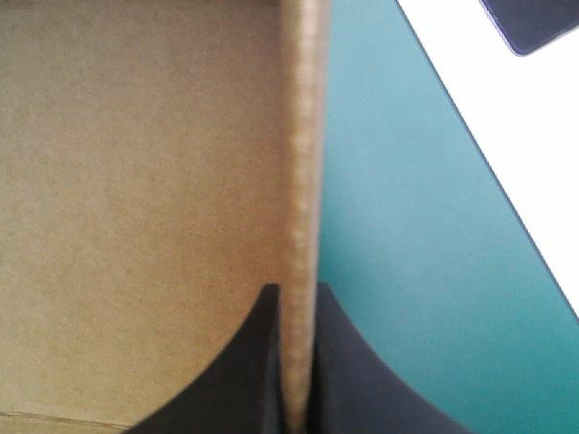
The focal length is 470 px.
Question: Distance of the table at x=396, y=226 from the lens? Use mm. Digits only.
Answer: 273

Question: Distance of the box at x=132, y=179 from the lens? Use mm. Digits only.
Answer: 179

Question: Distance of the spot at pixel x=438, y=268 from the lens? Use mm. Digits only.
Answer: 271

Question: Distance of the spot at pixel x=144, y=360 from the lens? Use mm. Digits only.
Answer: 205

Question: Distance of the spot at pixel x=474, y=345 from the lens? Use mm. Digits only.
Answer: 269

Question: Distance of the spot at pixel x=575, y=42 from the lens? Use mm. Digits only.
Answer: 271

